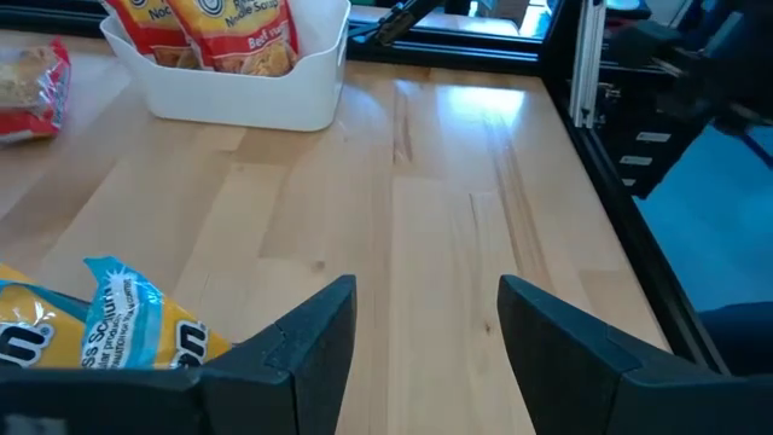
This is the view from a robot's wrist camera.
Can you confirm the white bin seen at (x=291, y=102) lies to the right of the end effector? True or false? False
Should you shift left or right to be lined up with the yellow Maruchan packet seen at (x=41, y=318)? Going by the photo, left.
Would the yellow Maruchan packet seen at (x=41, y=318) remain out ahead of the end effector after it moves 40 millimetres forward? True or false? False
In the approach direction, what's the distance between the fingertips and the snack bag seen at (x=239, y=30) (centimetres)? Around 26.6 centimetres to go.
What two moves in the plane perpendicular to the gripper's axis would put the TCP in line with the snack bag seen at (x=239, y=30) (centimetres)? You'd move 13.8 centimetres left and 9.5 centimetres up.
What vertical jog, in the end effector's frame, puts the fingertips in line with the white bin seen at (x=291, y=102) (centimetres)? Move 3.7 centimetres up.
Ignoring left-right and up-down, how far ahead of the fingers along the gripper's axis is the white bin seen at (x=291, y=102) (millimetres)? Around 268 millimetres forward.
